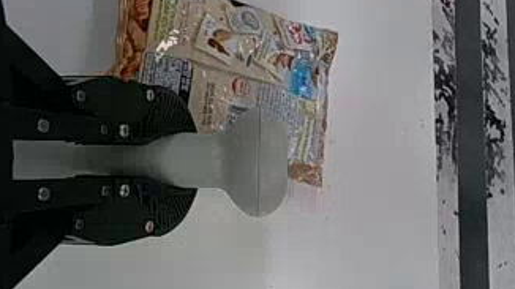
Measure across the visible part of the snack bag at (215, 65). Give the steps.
True size ≈ 19.5 cm
Edges: (118, 26), (326, 110)
Size in the image = √((326 − 118)² + (110 − 26)²) = 224 px
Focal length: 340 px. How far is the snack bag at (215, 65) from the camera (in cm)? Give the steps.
Depth = focal length × true size / size in the image = 340 × 19.5 / 224 = 29.6 cm
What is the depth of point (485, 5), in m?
2.403
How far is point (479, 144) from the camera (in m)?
2.137
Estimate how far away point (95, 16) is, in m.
0.273
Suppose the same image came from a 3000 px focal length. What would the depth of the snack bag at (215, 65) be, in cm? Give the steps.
Depth = focal length × true size / size in the image = 3000 × 19.5 / 224 = 261.2 cm
